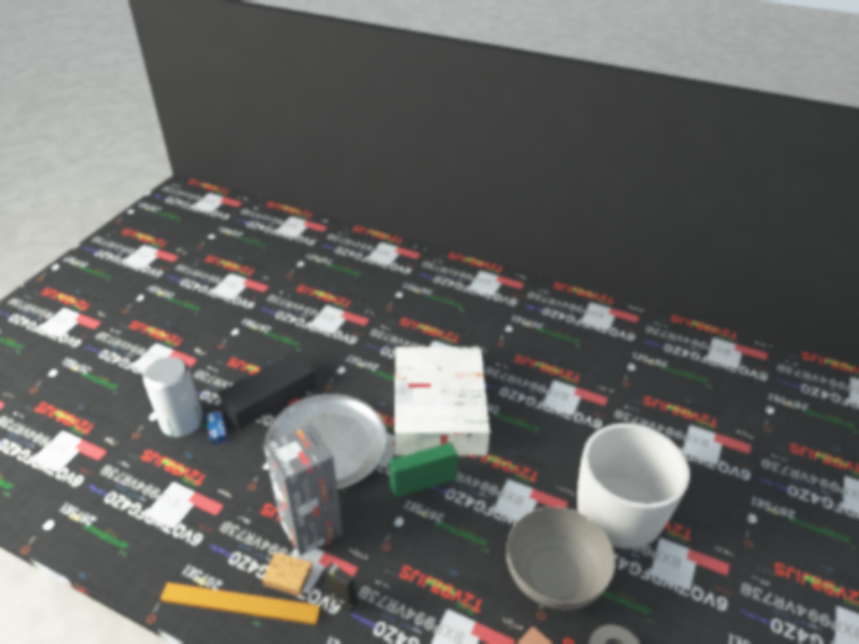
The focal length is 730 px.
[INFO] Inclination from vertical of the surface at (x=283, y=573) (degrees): 89
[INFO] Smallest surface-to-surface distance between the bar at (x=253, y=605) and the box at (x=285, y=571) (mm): 12
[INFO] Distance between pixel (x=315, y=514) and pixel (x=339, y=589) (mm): 100
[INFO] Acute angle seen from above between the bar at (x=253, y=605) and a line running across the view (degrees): 7
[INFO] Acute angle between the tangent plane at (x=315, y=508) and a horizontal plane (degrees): 90
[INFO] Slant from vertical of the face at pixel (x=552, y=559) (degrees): 87
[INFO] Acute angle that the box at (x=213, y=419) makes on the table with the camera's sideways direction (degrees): 70
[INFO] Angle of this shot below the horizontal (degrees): 42
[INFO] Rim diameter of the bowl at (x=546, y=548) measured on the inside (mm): 134
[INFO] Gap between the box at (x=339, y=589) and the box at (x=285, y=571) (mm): 36
